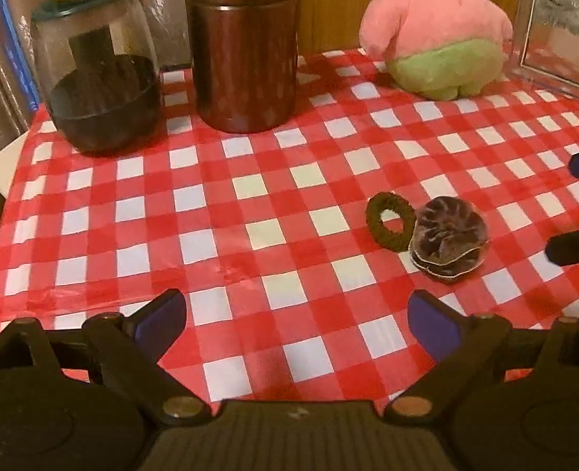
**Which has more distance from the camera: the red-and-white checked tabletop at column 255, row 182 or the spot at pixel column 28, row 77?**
The spot at pixel column 28, row 77

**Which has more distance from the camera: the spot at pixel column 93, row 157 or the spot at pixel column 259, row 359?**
The spot at pixel column 93, row 157

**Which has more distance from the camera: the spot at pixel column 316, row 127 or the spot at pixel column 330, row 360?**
The spot at pixel column 316, row 127

